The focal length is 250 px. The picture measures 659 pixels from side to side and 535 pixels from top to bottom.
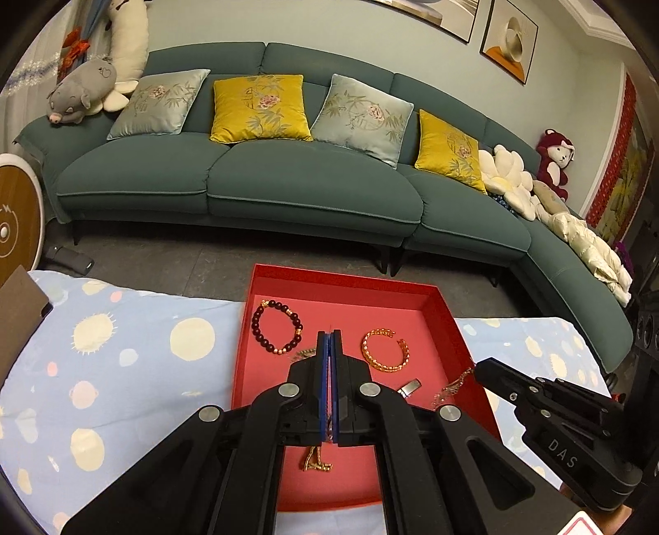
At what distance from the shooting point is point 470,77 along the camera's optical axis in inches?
42.82

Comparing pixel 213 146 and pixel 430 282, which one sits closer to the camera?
pixel 213 146

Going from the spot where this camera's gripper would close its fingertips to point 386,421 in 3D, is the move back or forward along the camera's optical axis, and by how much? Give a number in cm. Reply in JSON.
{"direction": "back", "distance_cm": 6.8}

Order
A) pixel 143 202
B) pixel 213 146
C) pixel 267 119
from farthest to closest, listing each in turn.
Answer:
1. pixel 267 119
2. pixel 213 146
3. pixel 143 202

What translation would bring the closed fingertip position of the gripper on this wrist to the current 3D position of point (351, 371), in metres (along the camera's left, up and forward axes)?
(-0.008, -0.002, -0.037)

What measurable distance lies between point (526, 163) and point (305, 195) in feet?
5.854

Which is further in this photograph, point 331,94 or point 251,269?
point 331,94

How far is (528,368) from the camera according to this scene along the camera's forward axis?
1.009ft

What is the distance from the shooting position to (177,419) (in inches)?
6.69

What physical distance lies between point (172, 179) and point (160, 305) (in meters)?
0.561

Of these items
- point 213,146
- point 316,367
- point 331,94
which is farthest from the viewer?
point 331,94

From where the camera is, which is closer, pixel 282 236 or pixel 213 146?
pixel 213 146

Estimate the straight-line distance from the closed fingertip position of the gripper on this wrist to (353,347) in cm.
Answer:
16.1

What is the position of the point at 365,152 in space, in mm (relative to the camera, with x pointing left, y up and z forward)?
(-151, 545, 1018)

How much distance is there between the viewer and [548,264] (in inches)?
33.79

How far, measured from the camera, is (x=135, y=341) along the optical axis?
8.20 inches

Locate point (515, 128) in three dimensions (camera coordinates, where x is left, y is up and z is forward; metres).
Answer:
(-1.393, 1.121, 1.300)

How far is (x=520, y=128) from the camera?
4.263ft

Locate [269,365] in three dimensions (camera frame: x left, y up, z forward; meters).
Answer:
(0.061, -0.088, 0.240)

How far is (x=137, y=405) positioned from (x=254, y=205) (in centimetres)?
63.2

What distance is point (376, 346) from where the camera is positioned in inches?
11.40

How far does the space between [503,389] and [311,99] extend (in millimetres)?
1273

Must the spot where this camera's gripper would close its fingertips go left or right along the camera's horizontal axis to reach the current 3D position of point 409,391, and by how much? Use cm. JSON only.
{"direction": "right", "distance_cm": 8.3}

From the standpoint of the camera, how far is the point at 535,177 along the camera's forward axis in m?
1.407

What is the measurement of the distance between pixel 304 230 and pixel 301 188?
5.85 inches

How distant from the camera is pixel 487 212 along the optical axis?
0.912 meters

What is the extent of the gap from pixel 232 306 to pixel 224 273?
630 millimetres
